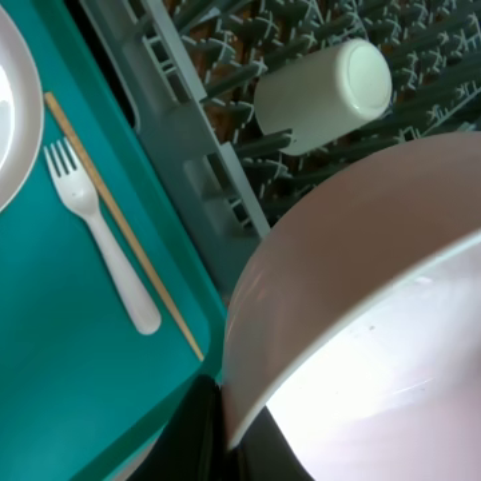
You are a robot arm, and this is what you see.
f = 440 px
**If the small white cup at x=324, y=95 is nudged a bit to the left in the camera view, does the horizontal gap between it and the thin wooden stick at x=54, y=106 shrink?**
yes

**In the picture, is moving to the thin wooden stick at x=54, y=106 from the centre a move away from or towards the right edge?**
away from

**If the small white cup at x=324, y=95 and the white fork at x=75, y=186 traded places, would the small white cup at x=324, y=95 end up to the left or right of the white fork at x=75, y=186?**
left

